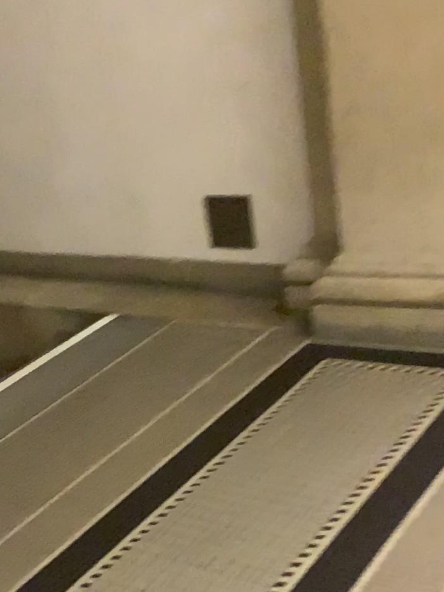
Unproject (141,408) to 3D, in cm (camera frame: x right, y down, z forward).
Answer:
(-25, 35, 315)

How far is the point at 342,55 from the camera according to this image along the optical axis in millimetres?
3203

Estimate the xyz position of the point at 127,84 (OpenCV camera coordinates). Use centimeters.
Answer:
(-37, -82, 402)

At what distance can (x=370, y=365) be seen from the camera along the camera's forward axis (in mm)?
3226

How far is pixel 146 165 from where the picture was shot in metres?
4.11

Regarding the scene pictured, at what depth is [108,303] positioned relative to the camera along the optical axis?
4.24 meters

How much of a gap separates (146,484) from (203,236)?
1.57m

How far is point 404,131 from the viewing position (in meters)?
3.18

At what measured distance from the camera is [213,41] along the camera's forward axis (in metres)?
3.74

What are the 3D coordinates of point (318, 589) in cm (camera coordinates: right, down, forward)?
(21, 63, 214)

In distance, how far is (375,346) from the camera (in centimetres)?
334

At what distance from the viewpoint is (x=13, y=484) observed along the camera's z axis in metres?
2.81

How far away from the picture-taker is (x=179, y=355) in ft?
11.5
